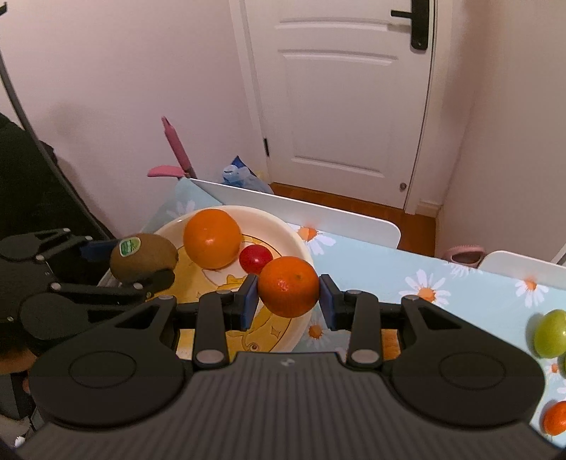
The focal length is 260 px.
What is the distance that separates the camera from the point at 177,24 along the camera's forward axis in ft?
2.184

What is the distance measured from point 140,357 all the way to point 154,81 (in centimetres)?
87.9

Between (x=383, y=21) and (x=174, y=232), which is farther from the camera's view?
(x=383, y=21)

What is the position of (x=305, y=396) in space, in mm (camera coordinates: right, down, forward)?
(4, 36, 44)

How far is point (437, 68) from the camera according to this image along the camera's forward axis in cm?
74.5

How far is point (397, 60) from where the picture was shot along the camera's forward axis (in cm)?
80.1

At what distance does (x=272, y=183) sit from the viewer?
1.554 m

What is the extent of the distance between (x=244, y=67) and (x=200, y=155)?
466 millimetres

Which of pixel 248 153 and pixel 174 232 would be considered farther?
pixel 248 153

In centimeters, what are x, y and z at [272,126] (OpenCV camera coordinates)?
(-6.5, -45.2, 126.8)

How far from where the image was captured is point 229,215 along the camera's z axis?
26.7 cm

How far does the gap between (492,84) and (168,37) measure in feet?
3.463

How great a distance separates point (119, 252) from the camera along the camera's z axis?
0.186 meters

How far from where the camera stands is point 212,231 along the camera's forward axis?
0.817ft

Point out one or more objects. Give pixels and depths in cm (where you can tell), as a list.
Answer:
- white door (347, 106): 103.8 cm
- light blue daisy cloth (442, 283): 23.2 cm
- green fruit (550, 333)
- kiwi (142, 260): 18.6 cm
- small tangerine (288, 287): 12.5 cm

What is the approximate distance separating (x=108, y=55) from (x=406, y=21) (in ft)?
3.179

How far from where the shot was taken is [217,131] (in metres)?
1.069

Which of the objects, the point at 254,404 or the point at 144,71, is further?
the point at 144,71
